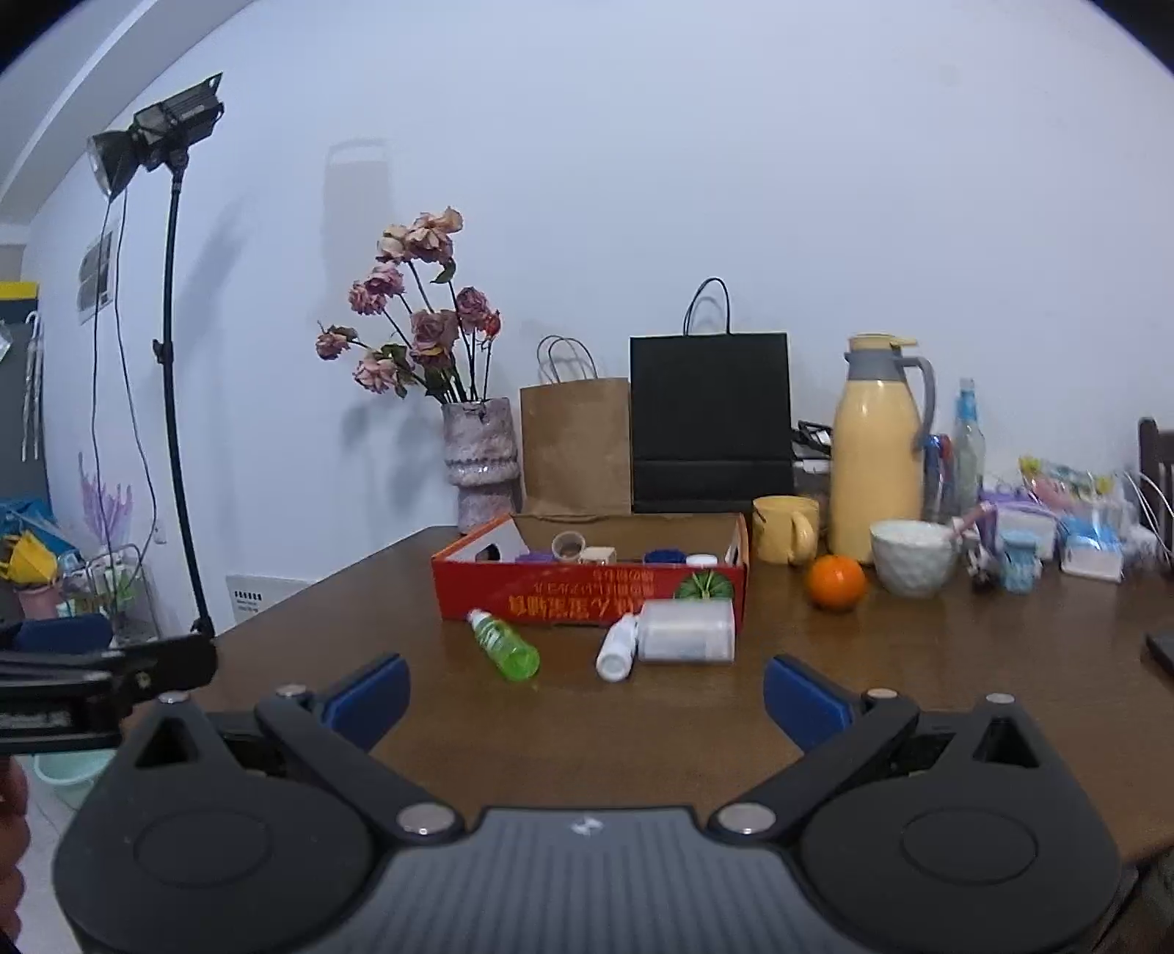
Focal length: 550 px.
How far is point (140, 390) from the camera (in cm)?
131.3
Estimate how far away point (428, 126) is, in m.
0.910
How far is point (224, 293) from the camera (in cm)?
113.7
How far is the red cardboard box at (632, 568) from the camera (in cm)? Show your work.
Real size: about 32.6 cm
Opposite edges: (431, 564), (747, 571)
Size in the image = sqrt((747 - 431)^2 + (571 - 564)^2) = 316 px
Depth = focal length * real size / size in the image = 550 * 32.6 / 316 = 56.7 cm
